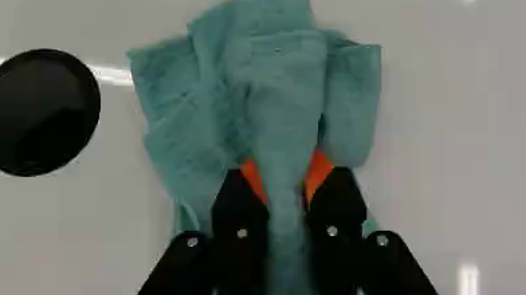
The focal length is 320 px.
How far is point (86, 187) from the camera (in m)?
0.215
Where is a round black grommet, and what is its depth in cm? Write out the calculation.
Position in the image: (36, 113)
Opposite edges: (36, 50), (36, 174)
Size in pixels = 174 - 50 = 124 px
Actual size ≈ 9.0 cm
Depth = focal length · actual size / size in pixels = 320 · 9.0 / 124 = 23.2 cm
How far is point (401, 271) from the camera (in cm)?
11.0
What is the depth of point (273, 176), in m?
0.134
